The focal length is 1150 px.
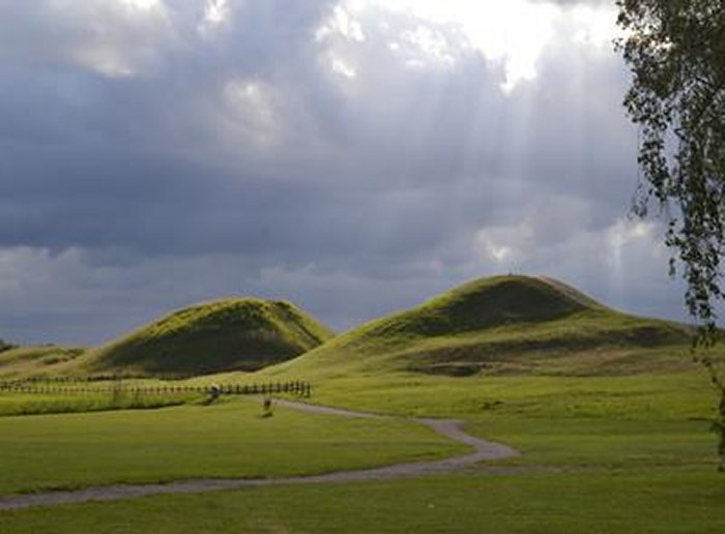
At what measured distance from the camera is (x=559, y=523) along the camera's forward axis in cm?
3488

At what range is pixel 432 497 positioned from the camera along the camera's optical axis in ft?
139

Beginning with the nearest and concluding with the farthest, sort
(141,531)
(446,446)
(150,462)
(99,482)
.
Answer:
(141,531) < (99,482) < (150,462) < (446,446)

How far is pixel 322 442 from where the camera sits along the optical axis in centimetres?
7506

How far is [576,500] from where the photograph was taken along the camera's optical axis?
40594 mm

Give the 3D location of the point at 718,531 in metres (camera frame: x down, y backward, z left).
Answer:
(7.57, -32.91, -10.18)

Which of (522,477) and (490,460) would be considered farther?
(490,460)

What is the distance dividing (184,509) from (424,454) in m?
26.5

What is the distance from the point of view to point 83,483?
47344 mm

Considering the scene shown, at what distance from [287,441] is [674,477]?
3377 cm

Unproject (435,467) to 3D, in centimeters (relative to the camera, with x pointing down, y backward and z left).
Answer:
(988, -5669, -360)

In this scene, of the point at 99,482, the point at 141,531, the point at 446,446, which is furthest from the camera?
the point at 446,446

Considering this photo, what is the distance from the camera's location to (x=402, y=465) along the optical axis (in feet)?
190

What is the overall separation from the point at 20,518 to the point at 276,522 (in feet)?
26.8

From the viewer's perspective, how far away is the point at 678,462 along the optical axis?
188 ft

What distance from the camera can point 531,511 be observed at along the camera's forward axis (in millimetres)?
37594

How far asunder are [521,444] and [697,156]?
3828 cm

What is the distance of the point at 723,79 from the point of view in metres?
36.5

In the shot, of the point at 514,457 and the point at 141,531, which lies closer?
the point at 141,531

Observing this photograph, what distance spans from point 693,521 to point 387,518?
936 cm

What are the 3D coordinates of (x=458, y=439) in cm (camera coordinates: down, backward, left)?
(1181, -7875, -656)

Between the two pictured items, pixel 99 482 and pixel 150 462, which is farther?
pixel 150 462

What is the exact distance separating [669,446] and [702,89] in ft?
116
